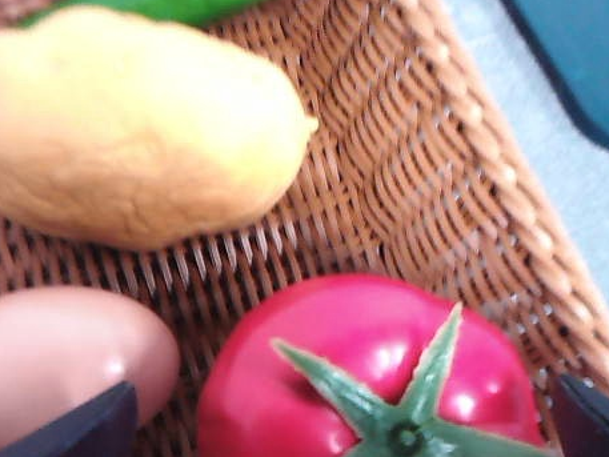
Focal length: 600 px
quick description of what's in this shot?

A close-up of a brown wicker basket holding a red tomato, a pinkish-brown egg-shaped item, a lumpy yellow fruit or vegetable and something green at the top edge.

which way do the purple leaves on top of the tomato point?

The leaves on the tomato aren't purple, they're green, and they spread outward from the stem.

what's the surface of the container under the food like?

It has a woven, wicker-like texture.

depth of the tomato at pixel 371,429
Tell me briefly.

Approximately 11.7 cm.

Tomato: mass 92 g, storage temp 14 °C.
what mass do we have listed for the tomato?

The tomato's listed mass is 92 g.

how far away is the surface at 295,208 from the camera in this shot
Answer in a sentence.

I'd say 21.4 cm.

